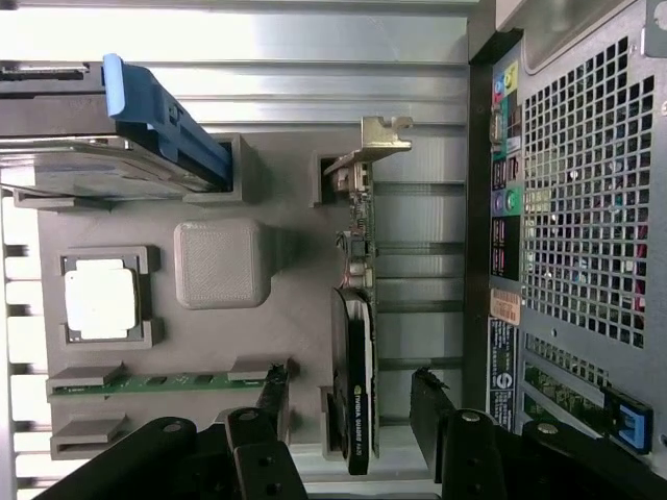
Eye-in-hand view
Query: Between the spot at <79, 200> and the gray holder tray near <213, 266>, what's the distance, in metres?
Result: roughly 0.149m
Query: Say the depth of the memory stick. Give it in metres.
Result: roughly 0.255m
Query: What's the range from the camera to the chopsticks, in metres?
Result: no chopsticks in this image
Query: Which has more distance from the camera: the open computer case or the spot at <468, 444>?
Result: the open computer case
Query: depth from camera for the spot at <415, 96>
Give it in metres.
Result: roughly 0.275m
Query: Locate the processor chip and estimate the distance from the camera (metres).
Result: <100, 299>, 0.253m
